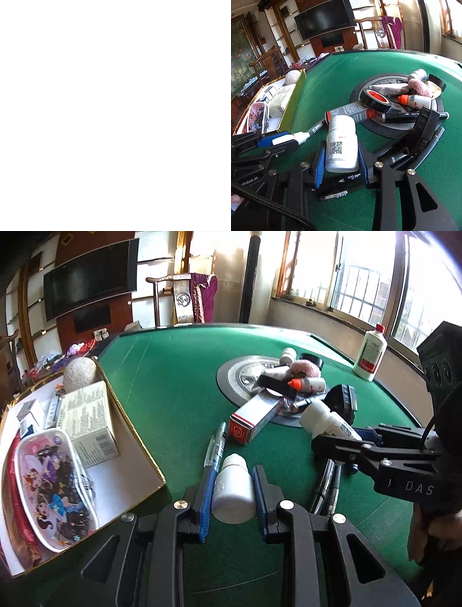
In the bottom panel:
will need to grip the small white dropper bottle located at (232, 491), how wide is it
2.3 centimeters
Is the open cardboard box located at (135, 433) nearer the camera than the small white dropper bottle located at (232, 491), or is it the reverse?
The small white dropper bottle
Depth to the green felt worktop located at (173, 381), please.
28.0 centimeters
